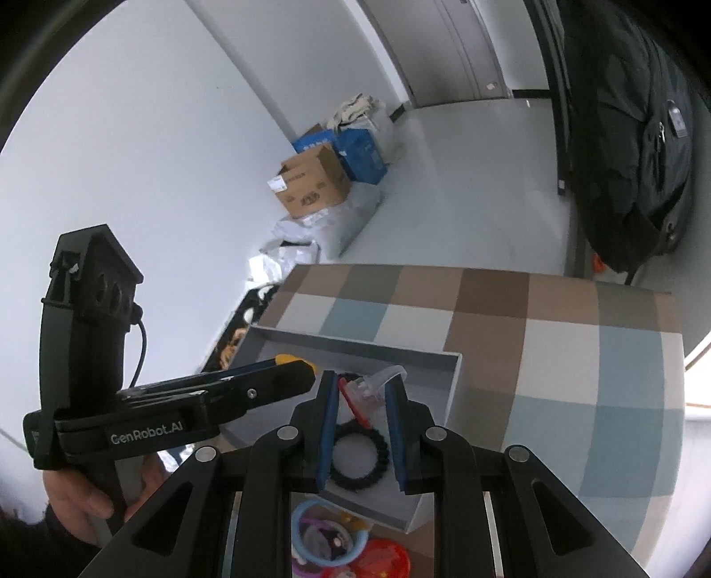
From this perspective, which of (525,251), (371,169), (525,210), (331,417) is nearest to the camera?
(331,417)

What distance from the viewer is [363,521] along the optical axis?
0.148 m

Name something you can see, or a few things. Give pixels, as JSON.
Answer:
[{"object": "clear hair clip", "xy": [371, 386]}]

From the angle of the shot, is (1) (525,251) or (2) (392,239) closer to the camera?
(1) (525,251)

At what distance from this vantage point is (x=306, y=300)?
31.0cm

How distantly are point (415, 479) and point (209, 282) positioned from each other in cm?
106.5

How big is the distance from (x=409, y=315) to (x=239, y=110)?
3.820ft

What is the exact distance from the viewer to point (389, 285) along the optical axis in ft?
0.887

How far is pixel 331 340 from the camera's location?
18.3 centimetres

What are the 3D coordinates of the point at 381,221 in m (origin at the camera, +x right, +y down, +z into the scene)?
(0.077, -0.355, 1.068)

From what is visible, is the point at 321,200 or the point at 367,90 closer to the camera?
the point at 321,200

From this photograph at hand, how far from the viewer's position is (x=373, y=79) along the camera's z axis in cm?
150.8

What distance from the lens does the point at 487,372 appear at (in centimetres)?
18.0

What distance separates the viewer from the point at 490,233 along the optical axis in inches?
31.36

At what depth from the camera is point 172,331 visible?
2.718ft

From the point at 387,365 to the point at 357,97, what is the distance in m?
1.367

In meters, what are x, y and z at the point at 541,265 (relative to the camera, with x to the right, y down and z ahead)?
(0.506, -0.124, 0.650)

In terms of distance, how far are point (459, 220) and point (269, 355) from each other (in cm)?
85.2
